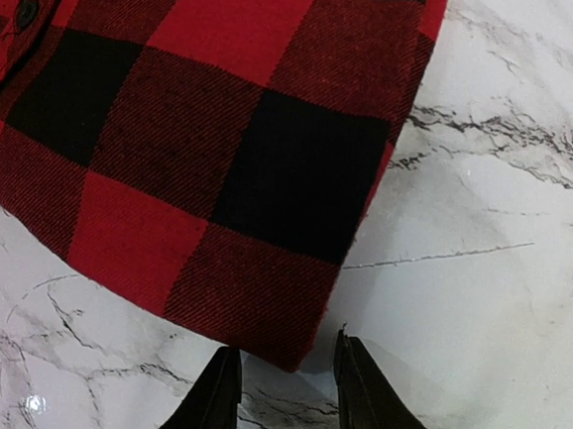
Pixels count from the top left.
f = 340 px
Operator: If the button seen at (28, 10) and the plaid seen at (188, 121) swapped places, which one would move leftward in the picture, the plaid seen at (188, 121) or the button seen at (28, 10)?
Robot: the plaid
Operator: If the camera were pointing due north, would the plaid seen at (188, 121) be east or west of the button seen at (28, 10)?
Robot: east
